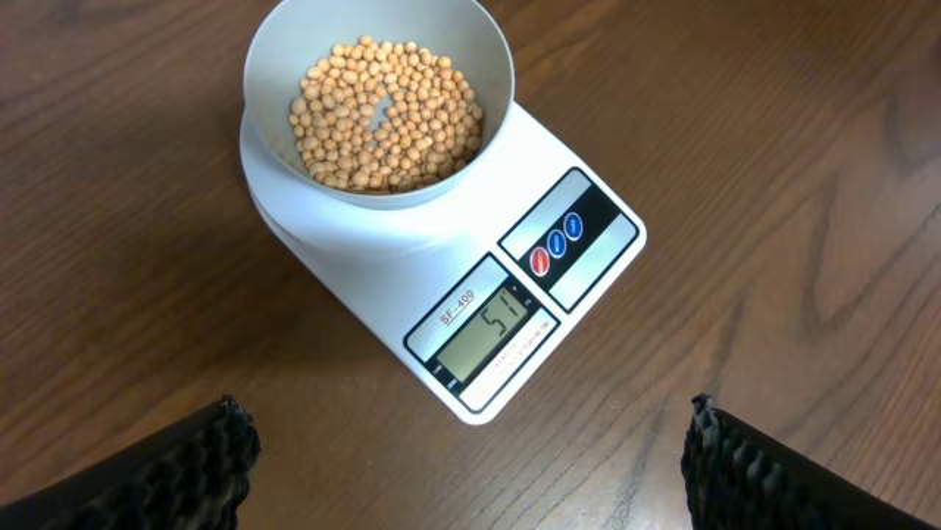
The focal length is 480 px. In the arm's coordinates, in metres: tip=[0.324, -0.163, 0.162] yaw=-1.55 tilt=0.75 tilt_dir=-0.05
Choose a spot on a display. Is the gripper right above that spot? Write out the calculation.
Display: at (491, 326)
Where the gripper would land: (450, 420)
Offset right in the image ≈ 0.020 m
Offset up in the image ≈ 0.049 m
Image right, in the arm's axes = (cos(yaw), sin(yaw)) = (cos(-1.55), sin(-1.55)) = (0.021, -1.000)
Image up, in the arm's axes = (-sin(yaw), cos(yaw)) = (1.000, 0.021)
Move = offset right × image right + offset up × image up = 0.020 × (0.021, -1.000) + 0.049 × (1.000, 0.021) = (0.049, -0.019) m
Goal = tip + move = (0.324, -0.163) + (0.049, -0.019) = (0.373, -0.182) m
Distance to move = √(0.049² + (-0.019)²) = 0.053 m
Lined up (within 0.02 m)? 0.053 ≥ 0.02, so no
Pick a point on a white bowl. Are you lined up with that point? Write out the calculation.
White bowl: at (452, 28)
Where the gripper would land: (450, 420)
Offset right in the image ≈ -0.005 m
Offset up in the image ≈ 0.190 m
Image right, in the arm's axes = (cos(yaw), sin(yaw)) = (cos(-1.55), sin(-1.55)) = (0.021, -1.000)
Image up, in the arm's axes = (-sin(yaw), cos(yaw)) = (1.000, 0.021)
Move = offset right × image right + offset up × image up = -0.005 × (0.021, -1.000) + 0.190 × (1.000, 0.021) = (0.190, 0.009) m
Goal = tip + move = (0.324, -0.163) + (0.190, 0.009) = (0.514, -0.154) m
Distance to move = √(0.190² + 0.009²) = 0.190 m
Lined up (within 0.02 m)? 0.190 ≥ 0.02, so no
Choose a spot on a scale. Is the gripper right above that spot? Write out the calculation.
Scale: at (472, 271)
Where the gripper would land: (450, 420)
Offset right in the image ≈ 0.010 m
Offset up in the image ≈ 0.077 m
Image right, in the arm's axes = (cos(yaw), sin(yaw)) = (cos(-1.55), sin(-1.55)) = (0.021, -1.000)
Image up, in the arm's axes = (-sin(yaw), cos(yaw)) = (1.000, 0.021)
Move = offset right × image right + offset up × image up = 0.010 × (0.021, -1.000) + 0.077 × (1.000, 0.021) = (0.077, -0.008) m
Goal = tip + move = (0.324, -0.163) + (0.077, -0.008) = (0.401, -0.171) m
Distance to move = √(0.077² + (-0.008)²) = 0.077 m
Lined up (within 0.02 m)? 0.077 ≥ 0.02, so no
